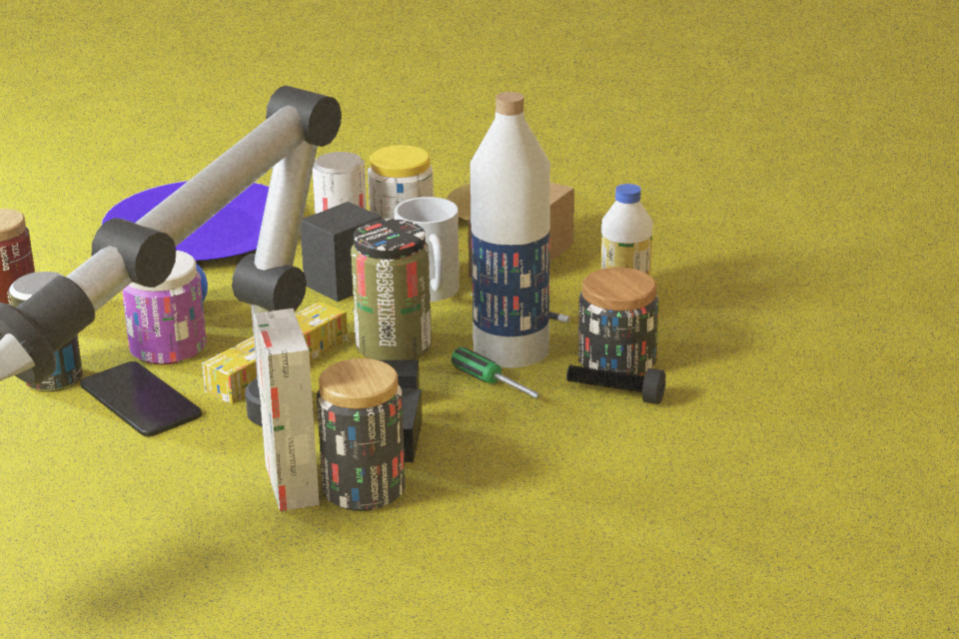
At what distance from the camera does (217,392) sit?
76.91 inches

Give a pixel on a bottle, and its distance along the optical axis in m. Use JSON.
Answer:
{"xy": [627, 232], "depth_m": 2.095}

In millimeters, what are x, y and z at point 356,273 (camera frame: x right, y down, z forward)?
(-139, -52, 1983)

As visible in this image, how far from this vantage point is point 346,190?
222.8cm

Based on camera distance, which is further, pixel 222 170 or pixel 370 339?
pixel 370 339

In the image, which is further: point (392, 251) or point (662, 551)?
point (392, 251)

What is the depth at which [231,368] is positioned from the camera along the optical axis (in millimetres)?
1938

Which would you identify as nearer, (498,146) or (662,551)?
(662,551)

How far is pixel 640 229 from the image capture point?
209.9cm

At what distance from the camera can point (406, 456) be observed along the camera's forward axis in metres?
1.830

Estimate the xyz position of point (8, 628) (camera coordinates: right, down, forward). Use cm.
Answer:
(-42.6, 28.0, 159.5)

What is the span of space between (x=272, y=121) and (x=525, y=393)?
42.4cm

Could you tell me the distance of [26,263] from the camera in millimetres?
2108

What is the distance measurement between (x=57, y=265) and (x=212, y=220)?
0.726ft

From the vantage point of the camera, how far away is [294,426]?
171.6 centimetres

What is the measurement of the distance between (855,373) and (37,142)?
130.8 centimetres

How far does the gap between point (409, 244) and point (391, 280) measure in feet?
0.148

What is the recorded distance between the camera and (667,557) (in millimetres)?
1678

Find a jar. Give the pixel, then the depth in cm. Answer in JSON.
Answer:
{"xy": [618, 320], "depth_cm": 194.2}
